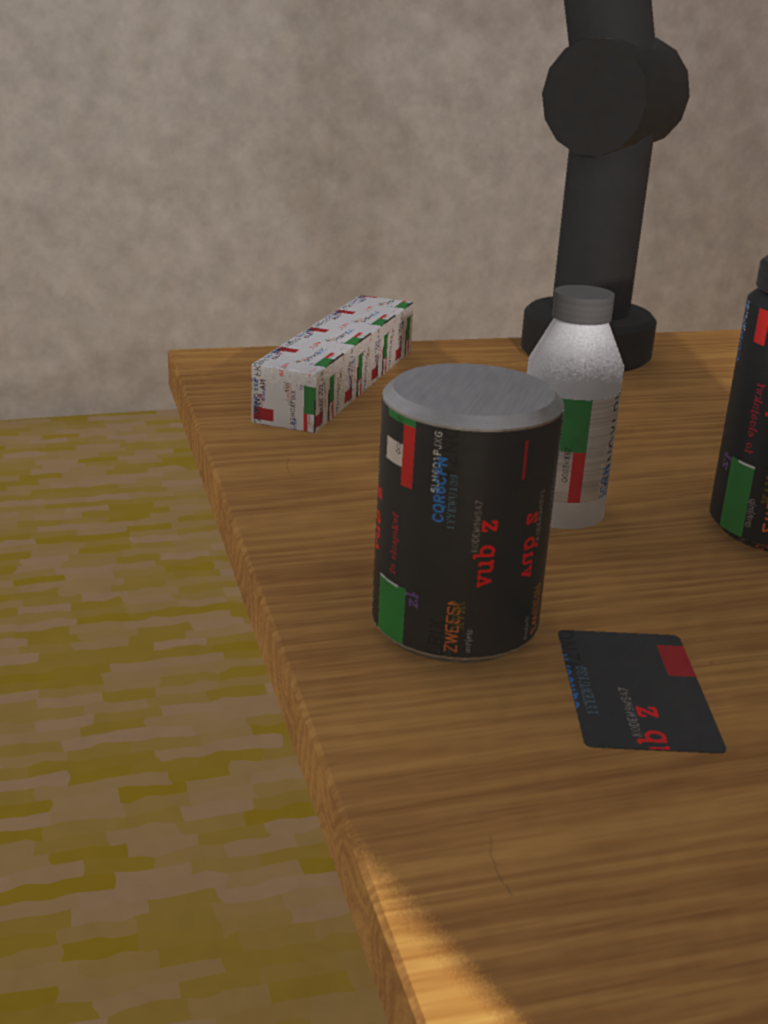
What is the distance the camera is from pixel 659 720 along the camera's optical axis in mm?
454

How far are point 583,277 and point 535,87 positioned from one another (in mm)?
2531

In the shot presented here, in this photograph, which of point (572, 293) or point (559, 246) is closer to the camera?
point (572, 293)

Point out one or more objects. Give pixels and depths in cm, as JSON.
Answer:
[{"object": "can", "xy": [464, 509], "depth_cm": 45.4}, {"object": "card", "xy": [637, 693], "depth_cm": 47.1}]

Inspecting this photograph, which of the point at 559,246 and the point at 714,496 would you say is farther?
the point at 559,246

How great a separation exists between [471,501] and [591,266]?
452 millimetres

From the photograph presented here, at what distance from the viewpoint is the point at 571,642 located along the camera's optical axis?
50.5cm

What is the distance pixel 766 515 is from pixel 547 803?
0.811 feet

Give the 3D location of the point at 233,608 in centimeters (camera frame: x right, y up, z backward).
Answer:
(-28.9, -18.5, -223.0)

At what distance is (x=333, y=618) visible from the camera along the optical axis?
1.694 feet

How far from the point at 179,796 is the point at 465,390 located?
1.375 meters

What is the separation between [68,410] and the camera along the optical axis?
3132 millimetres

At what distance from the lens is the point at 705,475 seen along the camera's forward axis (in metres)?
0.690

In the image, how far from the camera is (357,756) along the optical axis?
0.426m

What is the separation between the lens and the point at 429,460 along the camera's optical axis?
45.0 cm

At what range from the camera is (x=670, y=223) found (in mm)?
3476

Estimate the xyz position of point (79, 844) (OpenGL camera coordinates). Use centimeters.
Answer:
(-42.3, -46.2, -161.3)

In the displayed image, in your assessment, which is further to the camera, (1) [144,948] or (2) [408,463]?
(1) [144,948]
